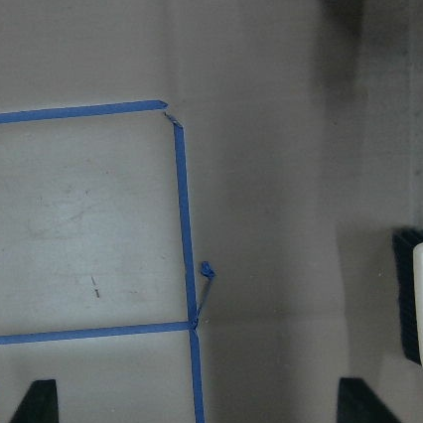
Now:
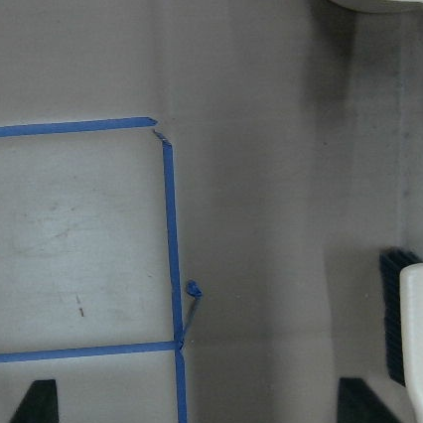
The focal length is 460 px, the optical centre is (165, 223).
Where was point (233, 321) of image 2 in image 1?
[246, 301]
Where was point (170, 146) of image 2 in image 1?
[181, 128]
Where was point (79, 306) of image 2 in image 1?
[95, 287]
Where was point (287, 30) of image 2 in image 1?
[296, 10]
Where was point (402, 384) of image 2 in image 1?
[418, 363]
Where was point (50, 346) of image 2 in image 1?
[66, 326]
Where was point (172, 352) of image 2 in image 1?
[186, 331]
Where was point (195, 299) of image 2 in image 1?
[208, 279]
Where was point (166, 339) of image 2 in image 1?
[180, 319]
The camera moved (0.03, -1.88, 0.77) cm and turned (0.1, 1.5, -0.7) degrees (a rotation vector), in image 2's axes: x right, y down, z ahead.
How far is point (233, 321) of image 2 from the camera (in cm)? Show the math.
Same point in image 1: (246, 301)
Lens distortion: small
Without the rotation = (246, 301) rotated by (-0.1, -1.5, 0.7) degrees = (233, 302)
Parallax in y = 302 - 321 = -19 px
Pixels from centre = 302 - 223 = 79 px
Depth = (focal length · move down - pixels from centre · move ahead) / parallax = (460 · (-1.88) - 79 · 0.77) / (-19) = (-864.8 - 60.83) / (-19) = -925.63 / (-19) = 48.7 cm
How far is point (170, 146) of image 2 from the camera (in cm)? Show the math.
Same point in image 1: (181, 128)
Lens distortion: small
Without the rotation = (181, 128) rotated by (-0.1, -1.5, 0.7) degrees = (170, 129)
Parallax in y = 129 - 146 = -17 px
Pixels from centre = 129 - 223 = -94 px
Depth = (focal length · move down - pixels from centre · move ahead) / parallax = (460 · (-1.88) - (-94) · 0.77) / (-17) = (-864.8 - (-72.38)) / (-17) = -792.42 / (-17) = 46.6 cm
